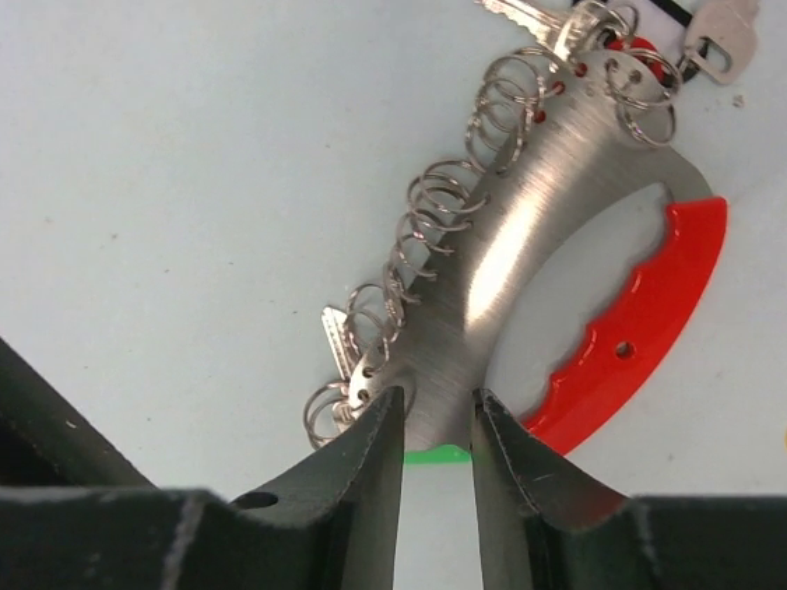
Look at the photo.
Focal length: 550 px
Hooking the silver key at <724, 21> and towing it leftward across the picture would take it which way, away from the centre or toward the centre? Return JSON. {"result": "toward the centre"}
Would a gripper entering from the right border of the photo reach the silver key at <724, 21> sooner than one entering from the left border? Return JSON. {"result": "yes"}
